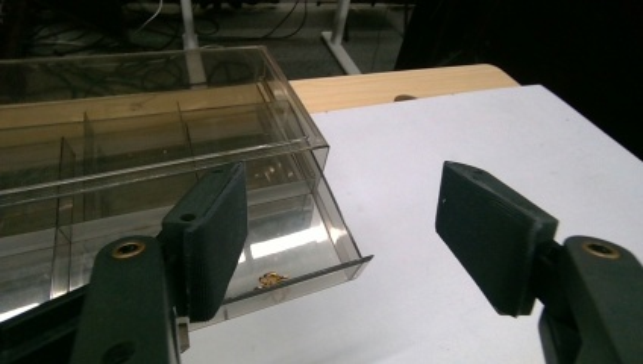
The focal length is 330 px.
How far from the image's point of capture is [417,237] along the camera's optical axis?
30.4 cm

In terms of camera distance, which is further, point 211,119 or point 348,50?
point 348,50

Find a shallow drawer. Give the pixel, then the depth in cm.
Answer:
(304, 251), 27.5 cm

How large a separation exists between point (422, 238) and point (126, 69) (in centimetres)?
28.6

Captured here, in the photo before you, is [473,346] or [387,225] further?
[387,225]

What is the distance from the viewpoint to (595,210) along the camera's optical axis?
1.208 ft

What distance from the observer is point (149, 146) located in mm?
269

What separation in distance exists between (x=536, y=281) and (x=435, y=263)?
0.743 feet

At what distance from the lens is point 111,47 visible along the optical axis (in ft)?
4.539

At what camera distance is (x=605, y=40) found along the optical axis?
78.3 cm

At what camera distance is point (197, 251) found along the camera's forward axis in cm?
7.2

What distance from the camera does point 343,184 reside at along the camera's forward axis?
32.9 cm

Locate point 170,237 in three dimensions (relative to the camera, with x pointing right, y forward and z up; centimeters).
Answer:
(-3.3, 7.3, -1.2)

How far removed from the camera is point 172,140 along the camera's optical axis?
0.905ft

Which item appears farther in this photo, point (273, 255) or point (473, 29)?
point (473, 29)

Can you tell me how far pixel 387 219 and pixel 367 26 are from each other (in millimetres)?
1943

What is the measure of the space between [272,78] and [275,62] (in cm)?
1.6

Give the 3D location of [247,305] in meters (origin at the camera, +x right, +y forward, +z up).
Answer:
(-0.036, 0.162, -0.061)
